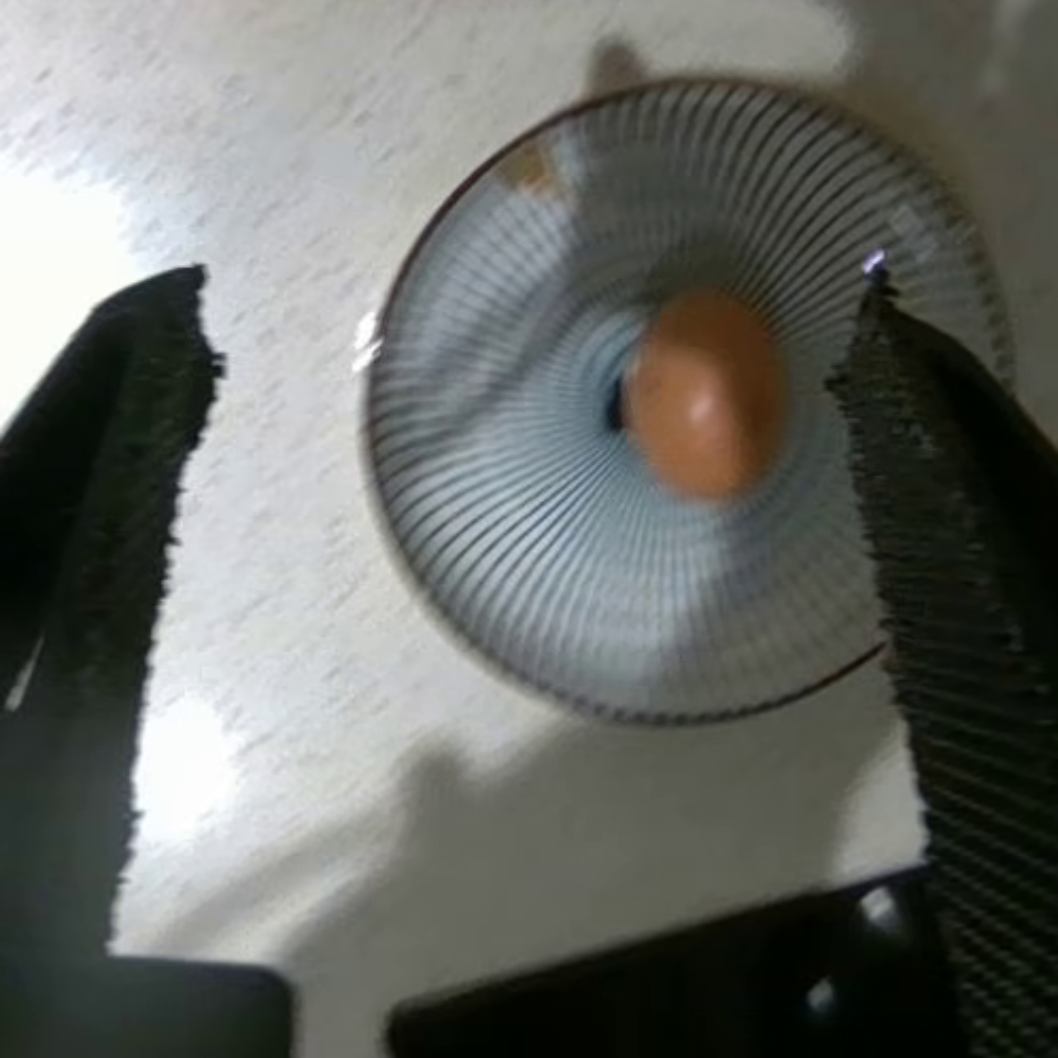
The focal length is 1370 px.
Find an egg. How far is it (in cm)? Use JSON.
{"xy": [706, 389], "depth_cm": 35.5}
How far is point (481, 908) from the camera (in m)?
0.44
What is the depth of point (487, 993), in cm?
44.1
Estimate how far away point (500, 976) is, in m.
0.44
